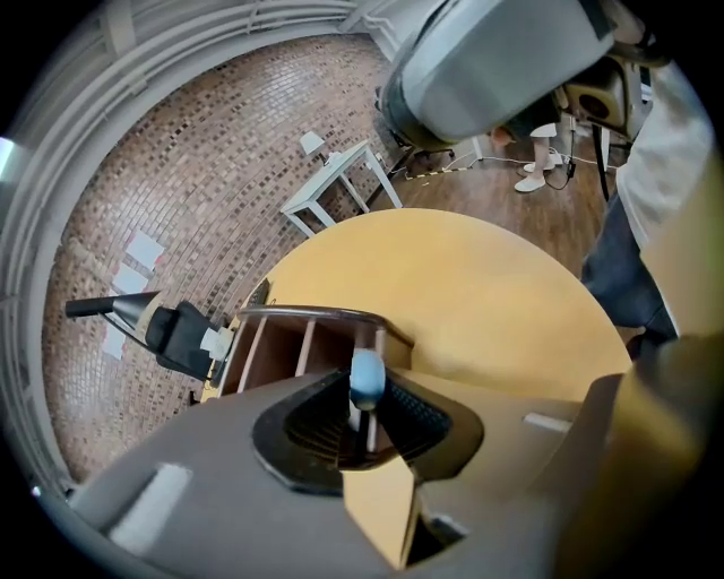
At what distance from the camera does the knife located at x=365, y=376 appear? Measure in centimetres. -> About 8.5 centimetres
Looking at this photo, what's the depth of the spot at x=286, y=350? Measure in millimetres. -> About 159 millimetres
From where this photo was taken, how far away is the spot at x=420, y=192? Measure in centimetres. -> About 166.5 centimetres
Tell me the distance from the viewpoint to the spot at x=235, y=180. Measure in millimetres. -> About 1124 millimetres
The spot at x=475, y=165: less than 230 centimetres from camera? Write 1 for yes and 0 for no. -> 1
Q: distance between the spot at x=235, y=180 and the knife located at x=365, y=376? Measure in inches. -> About 70.0 inches
